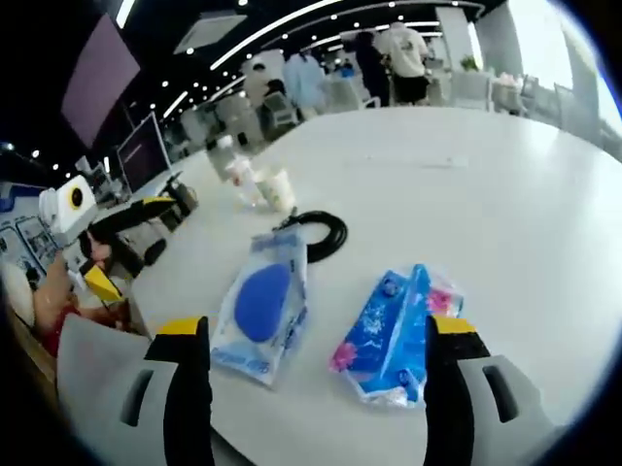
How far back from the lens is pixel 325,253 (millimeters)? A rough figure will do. 287 mm
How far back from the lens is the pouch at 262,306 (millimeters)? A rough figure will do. 243 mm
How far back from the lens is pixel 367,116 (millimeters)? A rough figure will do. 786 mm
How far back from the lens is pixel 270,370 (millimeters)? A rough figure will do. 174 mm
